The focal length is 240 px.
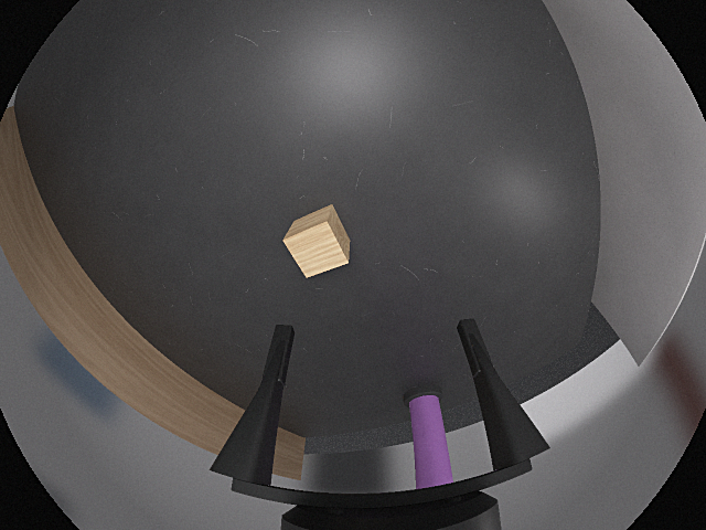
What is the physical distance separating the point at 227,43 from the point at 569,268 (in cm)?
55.0

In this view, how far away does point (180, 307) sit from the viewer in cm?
33.3

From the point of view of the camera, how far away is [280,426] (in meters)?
0.632

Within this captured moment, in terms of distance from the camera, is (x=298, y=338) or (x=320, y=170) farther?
(x=298, y=338)

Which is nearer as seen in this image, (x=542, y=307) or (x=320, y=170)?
(x=320, y=170)

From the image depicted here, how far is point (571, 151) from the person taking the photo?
0.180m

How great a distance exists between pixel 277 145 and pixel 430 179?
0.513 feet

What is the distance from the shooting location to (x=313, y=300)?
0.310 meters

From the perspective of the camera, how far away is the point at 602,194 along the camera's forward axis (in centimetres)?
28.0

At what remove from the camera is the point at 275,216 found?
0.807 feet

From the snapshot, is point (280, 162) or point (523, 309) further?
point (523, 309)

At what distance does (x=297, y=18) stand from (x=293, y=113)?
0.341 feet

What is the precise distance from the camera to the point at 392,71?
16.3 cm

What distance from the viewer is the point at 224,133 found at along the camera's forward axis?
193 millimetres

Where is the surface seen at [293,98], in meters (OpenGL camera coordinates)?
(-0.055, 0.155, -0.179)

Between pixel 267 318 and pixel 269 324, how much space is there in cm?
1.2

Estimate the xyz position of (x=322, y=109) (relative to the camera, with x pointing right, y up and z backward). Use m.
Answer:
(-0.028, 0.143, -0.185)

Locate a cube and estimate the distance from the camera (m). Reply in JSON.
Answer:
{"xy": [318, 242], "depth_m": 0.211}
